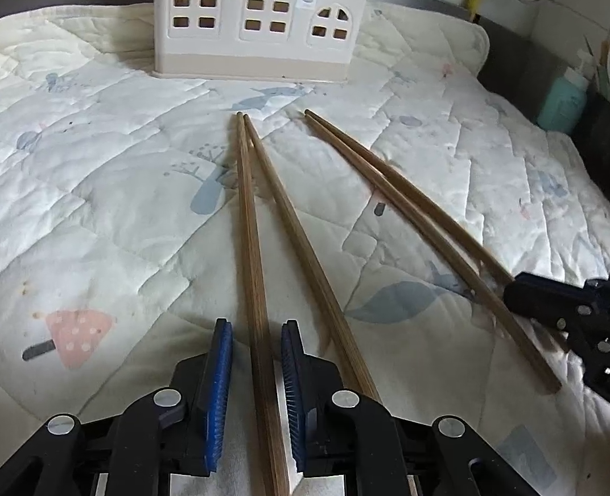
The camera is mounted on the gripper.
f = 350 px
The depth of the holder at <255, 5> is 24.0 centimeters.
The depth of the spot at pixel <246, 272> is 14.3 centimeters.
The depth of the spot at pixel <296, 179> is 19.5 centimeters.
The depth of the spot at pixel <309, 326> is 13.4 centimeters.
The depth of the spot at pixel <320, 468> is 6.5 centimeters.
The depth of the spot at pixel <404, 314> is 14.8 centimeters.
